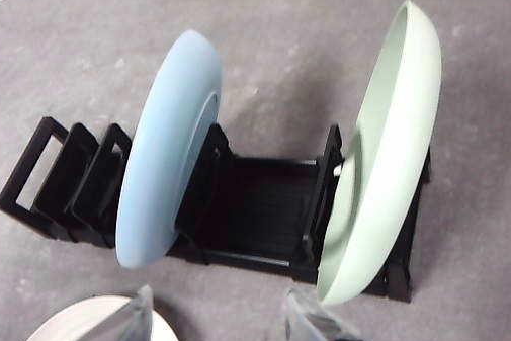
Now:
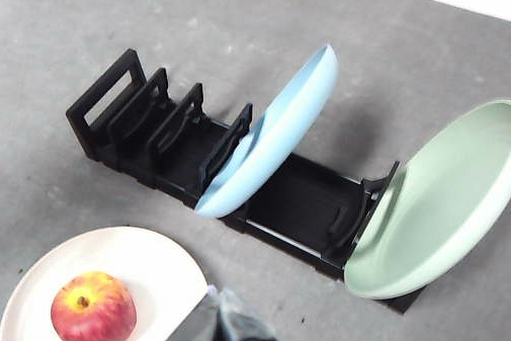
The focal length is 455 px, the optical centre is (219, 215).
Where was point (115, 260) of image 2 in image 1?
hidden
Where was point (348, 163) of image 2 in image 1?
[303, 144]
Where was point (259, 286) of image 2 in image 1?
[237, 320]
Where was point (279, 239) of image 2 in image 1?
[243, 259]
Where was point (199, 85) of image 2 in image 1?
[114, 125]
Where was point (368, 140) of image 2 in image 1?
[321, 109]
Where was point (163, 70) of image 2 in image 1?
[79, 125]
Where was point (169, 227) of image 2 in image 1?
[133, 283]
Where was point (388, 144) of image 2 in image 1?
[344, 104]
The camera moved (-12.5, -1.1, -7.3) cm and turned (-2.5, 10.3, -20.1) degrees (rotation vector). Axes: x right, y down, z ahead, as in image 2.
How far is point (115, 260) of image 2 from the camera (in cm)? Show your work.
Same point in image 1: hidden, so can't triangulate
Depth by eye ≈ 48.0 cm
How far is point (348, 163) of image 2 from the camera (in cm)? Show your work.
Same point in image 1: (303, 144)
Lens distortion: small
Corrected for the turn = (303, 144) rotated by (2.5, -10.3, 20.1) degrees = (244, 144)
Disparity in x = 244 − 348 = -104 px
Pixels from centre = 244 − 219 = 25 px
Depth = (focal length × move right − pixels from centre × move ahead) / disparity = (455 × (-12.5) − 25 × (-7.3)) / (-104) = (-5687.5 − (-182.5)) / (-104) = -5505 / (-104) = 52.9 cm
